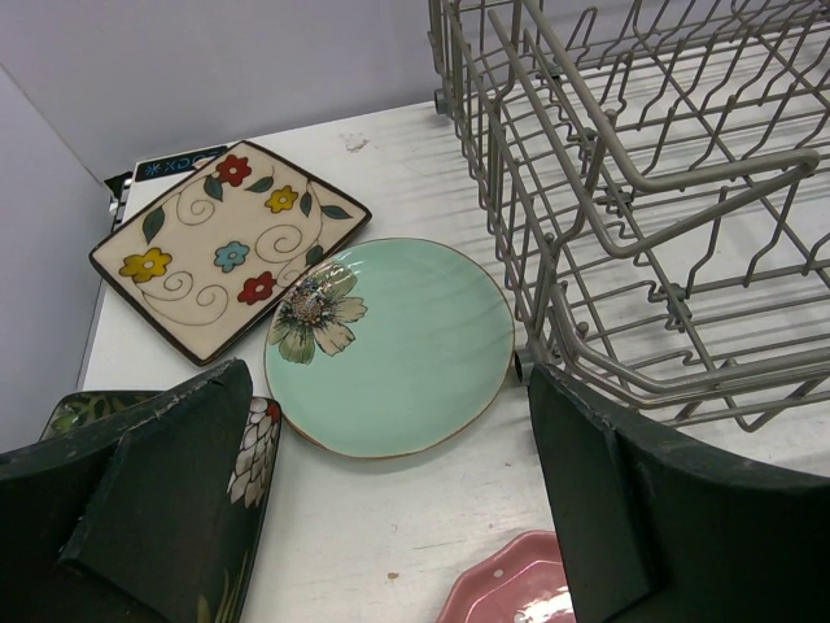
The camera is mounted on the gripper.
1. Do we move right or left to line up with the rack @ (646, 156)?
A) right
B) left
A
2. Is it a move to the right to line the TCP up with the cream floral square plate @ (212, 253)?
A) No
B) Yes
A
3. After going 200 mm forward, am I still short of the rack?
A) No
B) Yes
B
4. Find the distance between the cream floral square plate and the camera.
A) 497 mm
B) 3631 mm
C) 965 mm
D) 1872 mm
A
